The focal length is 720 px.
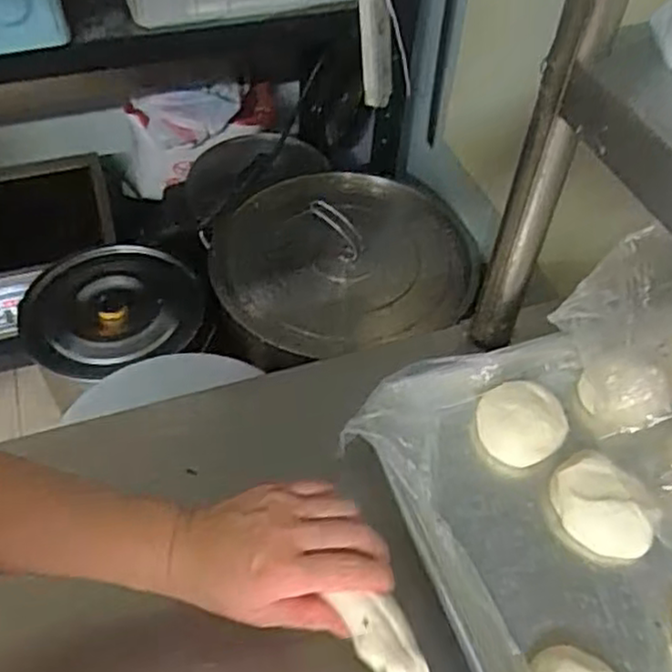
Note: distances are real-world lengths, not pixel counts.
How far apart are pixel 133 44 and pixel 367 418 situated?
2.838ft

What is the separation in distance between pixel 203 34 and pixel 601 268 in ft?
2.881

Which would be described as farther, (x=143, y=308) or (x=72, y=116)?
(x=72, y=116)

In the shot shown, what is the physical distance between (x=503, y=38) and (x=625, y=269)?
0.857 metres

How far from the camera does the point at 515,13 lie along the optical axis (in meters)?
1.188

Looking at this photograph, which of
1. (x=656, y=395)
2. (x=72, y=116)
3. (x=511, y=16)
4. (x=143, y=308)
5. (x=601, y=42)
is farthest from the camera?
(x=72, y=116)

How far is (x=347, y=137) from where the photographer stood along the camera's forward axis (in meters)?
1.754

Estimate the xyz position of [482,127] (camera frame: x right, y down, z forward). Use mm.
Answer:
(279, -400, 1376)

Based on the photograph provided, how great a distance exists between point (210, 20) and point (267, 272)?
43.9cm

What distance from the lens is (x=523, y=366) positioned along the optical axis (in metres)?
0.633

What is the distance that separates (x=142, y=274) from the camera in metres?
1.360

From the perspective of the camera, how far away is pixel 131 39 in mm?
1137

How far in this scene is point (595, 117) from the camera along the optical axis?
445mm

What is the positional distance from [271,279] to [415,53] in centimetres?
48.5

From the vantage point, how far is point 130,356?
123.7 centimetres

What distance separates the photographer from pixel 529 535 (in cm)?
57.1

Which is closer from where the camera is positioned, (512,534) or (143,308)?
(512,534)

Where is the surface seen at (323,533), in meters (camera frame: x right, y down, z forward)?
(-0.007, 0.113, 0.417)

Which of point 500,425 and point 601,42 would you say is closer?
point 601,42

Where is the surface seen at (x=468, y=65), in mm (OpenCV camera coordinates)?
(237, -486, 1286)

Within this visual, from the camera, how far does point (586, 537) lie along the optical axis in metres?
0.560

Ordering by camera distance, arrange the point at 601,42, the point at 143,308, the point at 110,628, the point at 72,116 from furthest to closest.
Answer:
the point at 72,116, the point at 143,308, the point at 110,628, the point at 601,42

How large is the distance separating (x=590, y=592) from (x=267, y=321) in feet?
2.722
